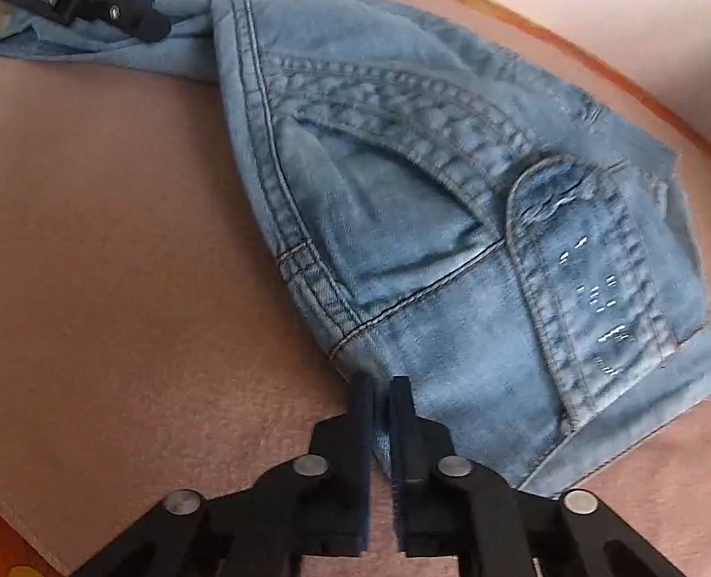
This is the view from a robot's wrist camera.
### whats closer to the camera the surface at (x=173, y=183) or the surface at (x=204, y=461)
Reply in plain English.
Comparing the surface at (x=173, y=183) and the surface at (x=204, y=461), the smaller distance from the camera belongs to the surface at (x=204, y=461).

### I need to know which is nearer the camera, the surface at (x=465, y=375) or the surface at (x=570, y=496). Reply in plain English.
Of the surface at (x=465, y=375) and the surface at (x=570, y=496), the one in front from the camera's view is the surface at (x=570, y=496).

### Do you think the surface at (x=433, y=271) or the surface at (x=163, y=184) is closer to the camera? Reply in plain English.
Of the surface at (x=433, y=271) and the surface at (x=163, y=184), nearest the camera position is the surface at (x=433, y=271).

### How far into the scene is the surface at (x=92, y=361), counting from the camera? A rough figure will do. Reply in plain English.
The distance between the lens and the surface at (x=92, y=361) is 13 cm.

### How far does the surface at (x=570, y=496) sit from the surface at (x=204, y=461)? A rough figure will do. Reply in plain English.
The surface at (x=204, y=461) and the surface at (x=570, y=496) sit about 11 cm from each other.

### Give me the direct distance from the surface at (x=465, y=375) to the surface at (x=433, y=271). A rough figure will do. Reply in plain English.
As the crow flies, the surface at (x=465, y=375) to the surface at (x=433, y=271) is 4 cm.

